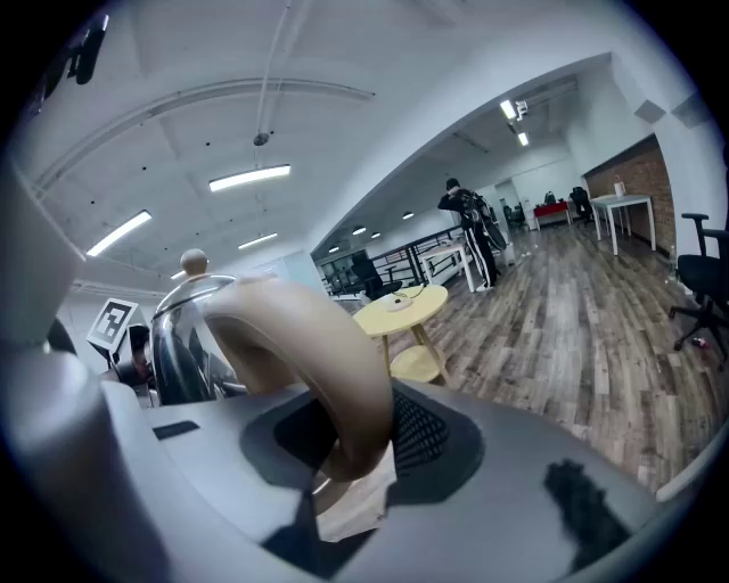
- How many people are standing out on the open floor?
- One person
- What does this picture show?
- A fisheye view from a gripper holding the beige handle of a shiny metal kettle in a large room with wood-look flooring, tables, office chairs and a person standing in the background.
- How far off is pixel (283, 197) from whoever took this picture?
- Approximately 4.33 metres.
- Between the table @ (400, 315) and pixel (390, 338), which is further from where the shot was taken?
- Pixel (390, 338).
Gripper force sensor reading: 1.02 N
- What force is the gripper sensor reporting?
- The gripper force sensor reports 1.02 N.
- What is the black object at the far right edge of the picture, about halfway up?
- It is a black office chair with armrests.
